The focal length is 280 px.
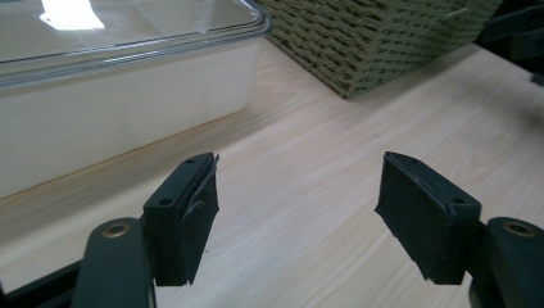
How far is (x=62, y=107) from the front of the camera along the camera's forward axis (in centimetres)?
14.3

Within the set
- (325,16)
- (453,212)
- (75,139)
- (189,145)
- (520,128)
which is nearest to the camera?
(453,212)

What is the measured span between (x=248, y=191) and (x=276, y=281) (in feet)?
0.208

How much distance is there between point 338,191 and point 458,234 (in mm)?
150

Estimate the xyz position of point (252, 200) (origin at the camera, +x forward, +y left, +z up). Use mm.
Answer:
(196, 14, -33)

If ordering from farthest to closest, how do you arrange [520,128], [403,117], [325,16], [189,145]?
[520,128], [403,117], [325,16], [189,145]

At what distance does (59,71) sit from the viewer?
5.07 inches

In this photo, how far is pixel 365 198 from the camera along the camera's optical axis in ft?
0.713

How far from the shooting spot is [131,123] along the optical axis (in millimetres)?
180

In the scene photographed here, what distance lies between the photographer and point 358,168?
238 millimetres

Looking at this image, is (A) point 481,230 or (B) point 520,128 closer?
(A) point 481,230

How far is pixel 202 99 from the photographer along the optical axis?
8.14 inches

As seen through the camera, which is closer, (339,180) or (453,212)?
(453,212)

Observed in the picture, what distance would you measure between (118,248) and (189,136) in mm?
167

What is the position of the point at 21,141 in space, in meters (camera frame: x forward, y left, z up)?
(0.143, 0.130, 0.006)

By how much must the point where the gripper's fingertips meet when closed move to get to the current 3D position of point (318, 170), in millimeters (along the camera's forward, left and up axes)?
(113, -28, -5)

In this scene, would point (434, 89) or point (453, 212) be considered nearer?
point (453, 212)

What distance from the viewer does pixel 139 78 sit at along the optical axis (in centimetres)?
16.0

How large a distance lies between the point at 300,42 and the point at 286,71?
0.036 metres

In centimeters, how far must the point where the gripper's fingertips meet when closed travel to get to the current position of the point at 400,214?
4.2

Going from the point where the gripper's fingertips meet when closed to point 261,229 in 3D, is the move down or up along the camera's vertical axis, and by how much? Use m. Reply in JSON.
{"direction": "down", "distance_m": 0.042}

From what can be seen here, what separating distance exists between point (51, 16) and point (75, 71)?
19.2cm

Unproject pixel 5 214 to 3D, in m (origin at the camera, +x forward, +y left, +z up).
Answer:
(0.157, 0.151, -0.034)

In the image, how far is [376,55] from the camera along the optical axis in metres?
0.274

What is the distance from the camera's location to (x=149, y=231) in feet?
0.227

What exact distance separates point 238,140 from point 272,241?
8.9 cm

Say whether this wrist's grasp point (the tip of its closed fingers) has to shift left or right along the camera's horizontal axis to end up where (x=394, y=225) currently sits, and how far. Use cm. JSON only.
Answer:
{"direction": "right", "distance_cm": 3.1}
